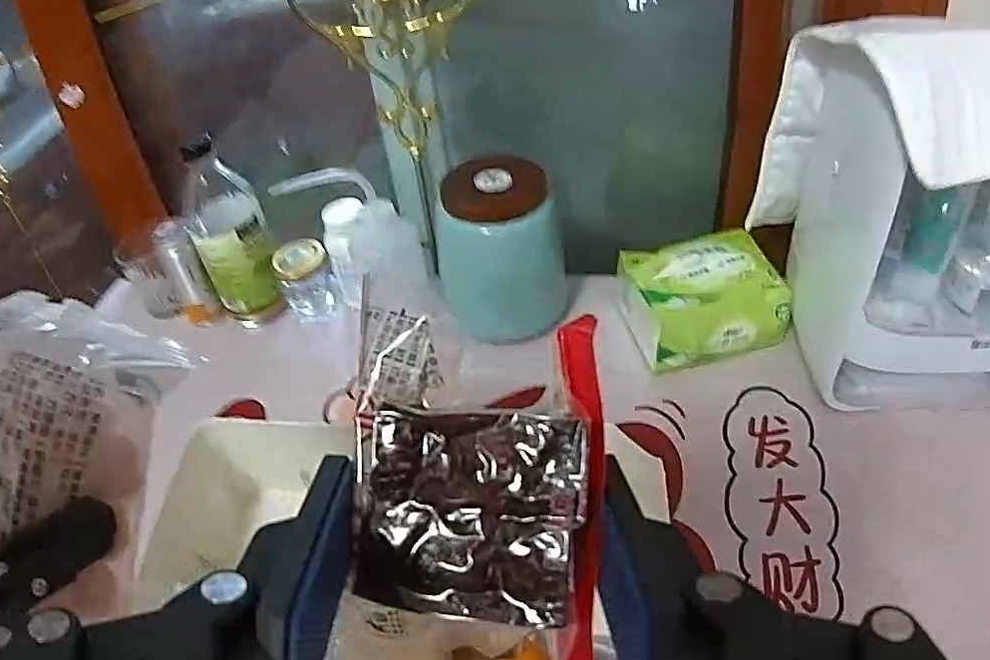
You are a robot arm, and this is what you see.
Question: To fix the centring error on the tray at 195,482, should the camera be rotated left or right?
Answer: left

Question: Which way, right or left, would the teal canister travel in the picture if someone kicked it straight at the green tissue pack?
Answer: right

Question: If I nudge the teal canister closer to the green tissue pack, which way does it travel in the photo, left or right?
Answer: right

